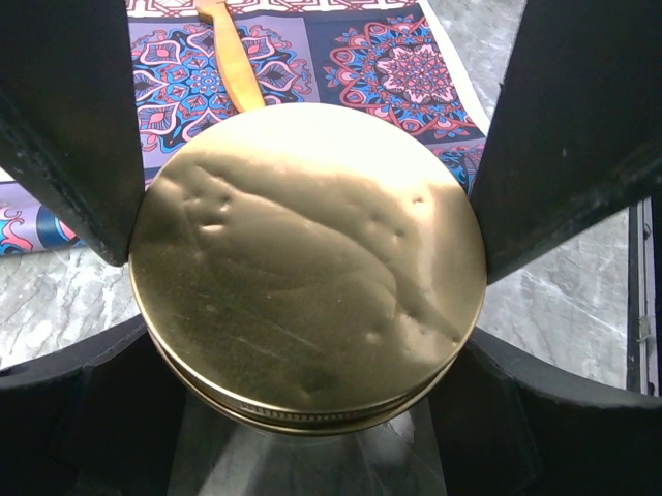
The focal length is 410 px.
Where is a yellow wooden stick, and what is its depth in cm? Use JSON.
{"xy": [233, 62], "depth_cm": 21.5}
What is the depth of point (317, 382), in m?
0.077
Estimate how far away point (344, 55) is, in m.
0.229
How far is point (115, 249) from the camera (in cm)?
8.5
